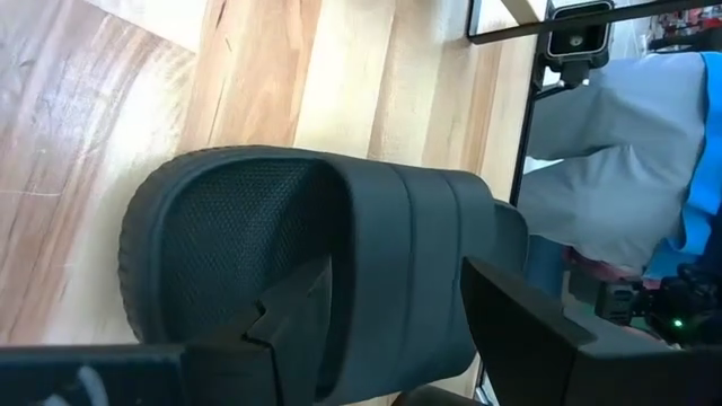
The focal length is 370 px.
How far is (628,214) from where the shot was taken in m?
0.657

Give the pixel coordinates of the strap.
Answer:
[417,241]

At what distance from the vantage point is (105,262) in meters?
0.107

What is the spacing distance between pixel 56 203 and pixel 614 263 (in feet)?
2.892

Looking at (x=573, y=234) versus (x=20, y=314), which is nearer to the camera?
(x=20, y=314)

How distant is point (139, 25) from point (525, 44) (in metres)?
0.300

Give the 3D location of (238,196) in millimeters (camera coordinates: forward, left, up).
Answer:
(112, 39, 3)

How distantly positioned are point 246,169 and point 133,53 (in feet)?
0.151

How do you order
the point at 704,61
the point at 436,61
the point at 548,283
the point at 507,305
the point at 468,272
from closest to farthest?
the point at 507,305
the point at 468,272
the point at 436,61
the point at 704,61
the point at 548,283

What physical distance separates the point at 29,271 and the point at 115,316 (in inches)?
1.03

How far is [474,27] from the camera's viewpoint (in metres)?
0.242

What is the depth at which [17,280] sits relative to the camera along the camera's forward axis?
0.306 ft

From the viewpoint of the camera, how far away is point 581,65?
30.8cm

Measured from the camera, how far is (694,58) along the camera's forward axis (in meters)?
0.626

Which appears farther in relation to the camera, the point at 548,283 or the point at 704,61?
the point at 548,283

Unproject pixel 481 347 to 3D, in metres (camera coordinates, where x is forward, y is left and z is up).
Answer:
(0.090, -0.029, -0.035)

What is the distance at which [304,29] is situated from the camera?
148mm

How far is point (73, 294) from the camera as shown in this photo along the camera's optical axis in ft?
0.337
